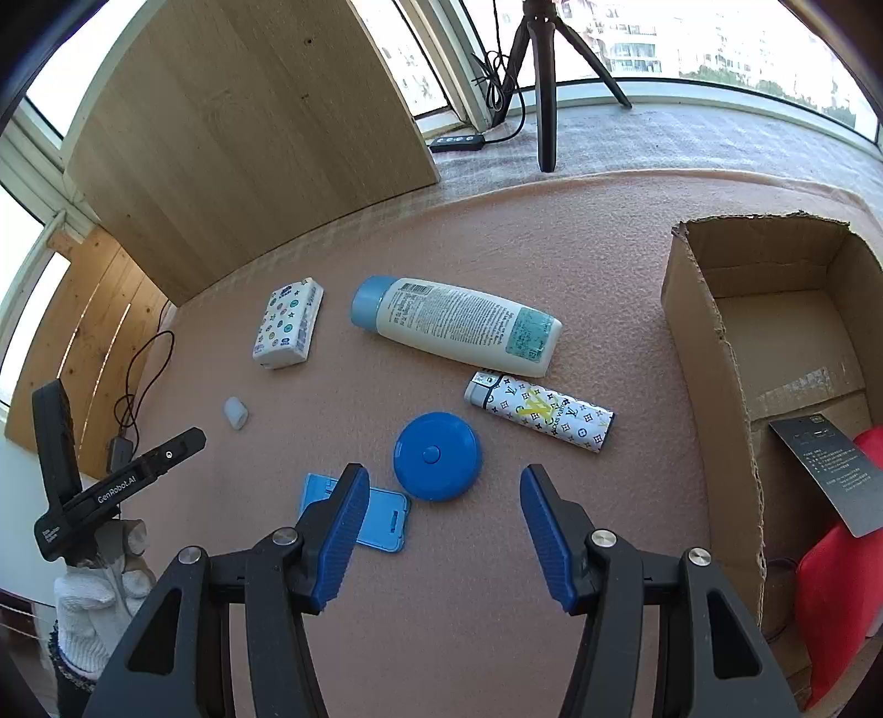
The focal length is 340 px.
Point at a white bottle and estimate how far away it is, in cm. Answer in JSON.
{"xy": [455, 322], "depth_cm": 19.5}
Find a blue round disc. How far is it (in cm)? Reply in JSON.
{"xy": [436, 457], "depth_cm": 18.0}
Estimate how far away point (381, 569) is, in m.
0.18
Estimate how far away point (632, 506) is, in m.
0.14
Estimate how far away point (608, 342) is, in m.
0.18
